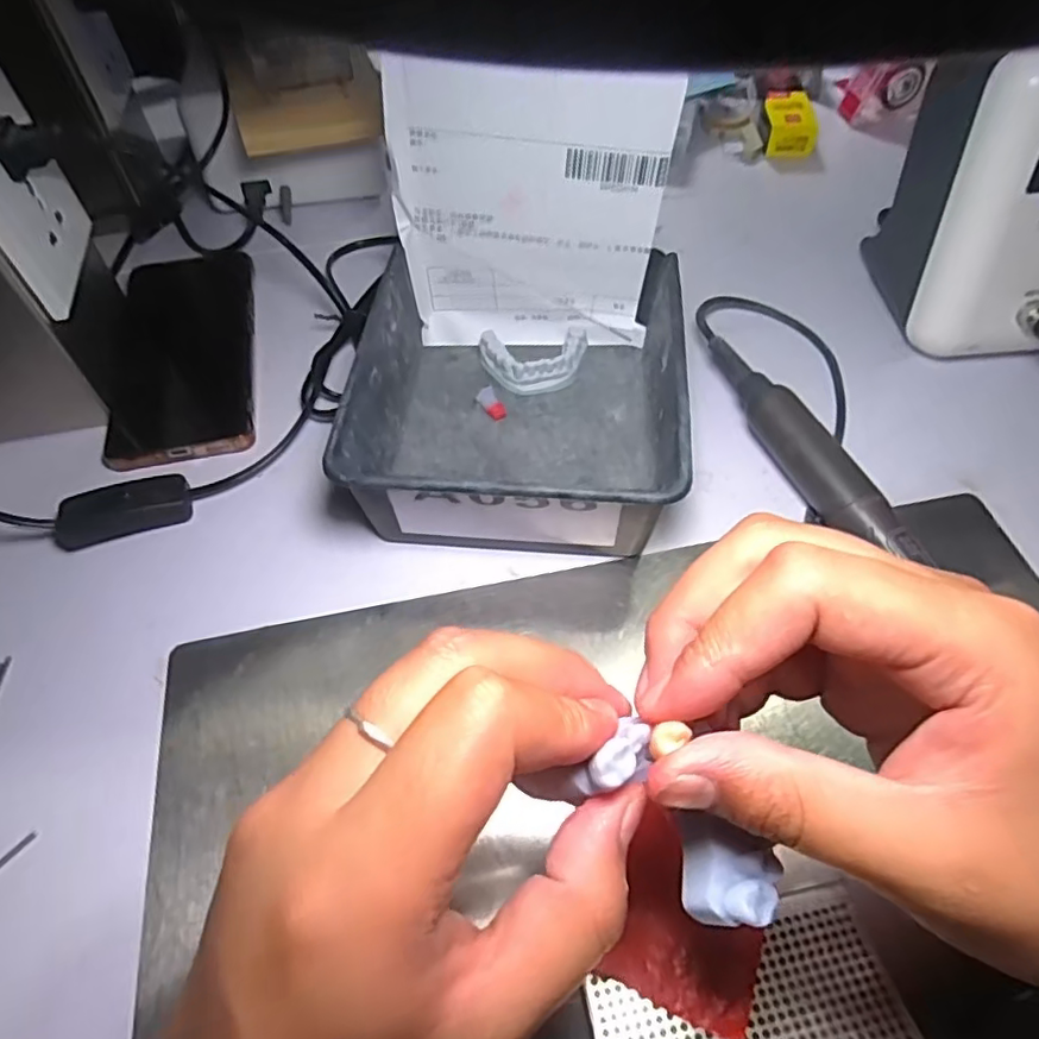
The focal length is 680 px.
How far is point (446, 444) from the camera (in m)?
0.321
